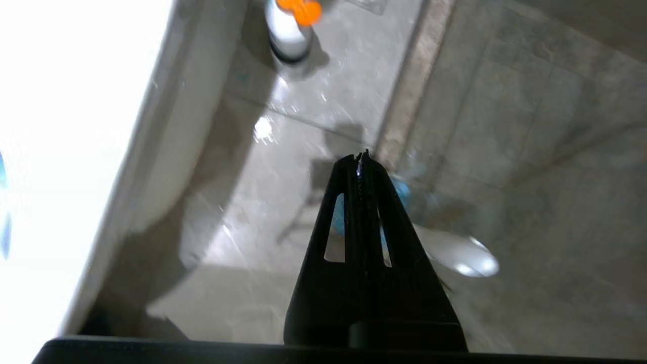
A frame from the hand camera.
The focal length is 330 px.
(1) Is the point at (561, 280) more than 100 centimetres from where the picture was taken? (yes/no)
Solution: no
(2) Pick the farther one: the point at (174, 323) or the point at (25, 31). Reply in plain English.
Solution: I think the point at (174, 323).
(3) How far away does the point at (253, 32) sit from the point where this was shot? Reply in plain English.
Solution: It's 60.8 centimetres away.
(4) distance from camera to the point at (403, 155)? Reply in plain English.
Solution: 63.2 centimetres from the camera.
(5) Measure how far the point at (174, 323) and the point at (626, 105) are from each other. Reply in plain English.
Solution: approx 106.1 centimetres
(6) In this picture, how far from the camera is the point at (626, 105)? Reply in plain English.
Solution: About 70.1 centimetres from the camera.
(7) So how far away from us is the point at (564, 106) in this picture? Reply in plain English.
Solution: 68.6 centimetres or so.
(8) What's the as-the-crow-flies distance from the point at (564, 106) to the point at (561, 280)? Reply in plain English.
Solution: The distance is about 38.2 centimetres.
